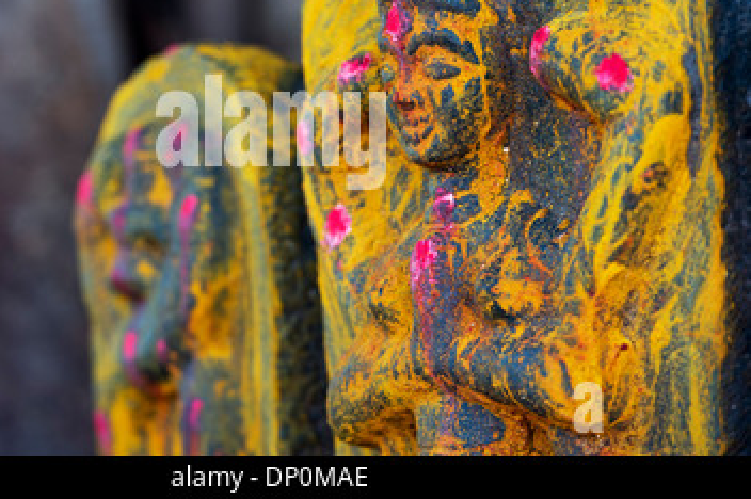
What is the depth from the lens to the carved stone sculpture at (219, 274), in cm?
122.3
